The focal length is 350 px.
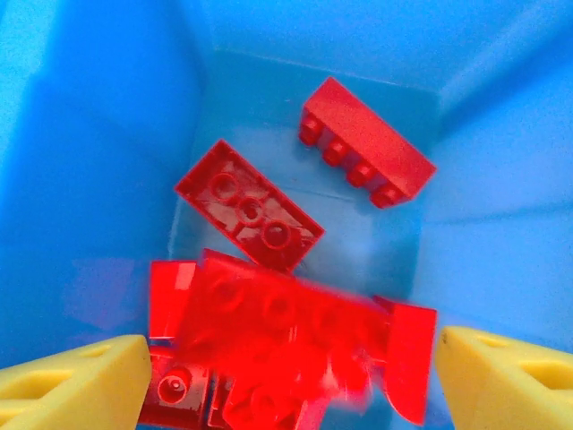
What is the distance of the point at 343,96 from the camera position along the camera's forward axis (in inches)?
6.19

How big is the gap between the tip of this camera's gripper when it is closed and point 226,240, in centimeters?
9.4

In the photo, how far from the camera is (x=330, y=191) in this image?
0.604ft

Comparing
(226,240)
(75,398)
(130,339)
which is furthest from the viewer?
(226,240)

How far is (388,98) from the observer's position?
19.1 cm

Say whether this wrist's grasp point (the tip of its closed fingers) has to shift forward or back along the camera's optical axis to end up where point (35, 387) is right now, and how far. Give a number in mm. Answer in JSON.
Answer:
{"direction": "back", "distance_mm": 22}

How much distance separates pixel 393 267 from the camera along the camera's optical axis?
0.182 m

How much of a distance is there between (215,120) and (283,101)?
38 millimetres

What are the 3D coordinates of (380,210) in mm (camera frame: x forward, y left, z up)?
(184, -49, 2)

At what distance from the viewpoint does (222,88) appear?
188 millimetres

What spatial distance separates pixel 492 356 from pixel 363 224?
0.114 metres

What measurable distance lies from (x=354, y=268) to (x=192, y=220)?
87 mm

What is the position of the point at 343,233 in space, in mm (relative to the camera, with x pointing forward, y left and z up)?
(182, -29, -9)

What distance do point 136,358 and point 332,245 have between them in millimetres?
114

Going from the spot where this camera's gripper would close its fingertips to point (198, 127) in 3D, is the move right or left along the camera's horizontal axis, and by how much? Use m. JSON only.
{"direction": "left", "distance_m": 0.048}

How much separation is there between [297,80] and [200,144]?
6.3cm

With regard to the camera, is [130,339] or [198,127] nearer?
[130,339]

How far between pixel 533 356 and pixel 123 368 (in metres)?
0.090

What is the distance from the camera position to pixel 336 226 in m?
0.182

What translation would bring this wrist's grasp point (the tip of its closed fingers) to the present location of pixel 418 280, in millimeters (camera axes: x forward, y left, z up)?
(87, -67, 2)

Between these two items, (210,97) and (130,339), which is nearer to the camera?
(130,339)

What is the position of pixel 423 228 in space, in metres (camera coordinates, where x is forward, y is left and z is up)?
(0.185, -0.072, -0.007)

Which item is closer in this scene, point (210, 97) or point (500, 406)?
point (500, 406)

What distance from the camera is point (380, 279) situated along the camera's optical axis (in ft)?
0.594

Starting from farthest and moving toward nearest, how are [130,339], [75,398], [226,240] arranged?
[226,240]
[130,339]
[75,398]

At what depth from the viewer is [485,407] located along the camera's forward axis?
0.072m

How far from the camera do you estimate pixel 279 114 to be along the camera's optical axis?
18.7 cm
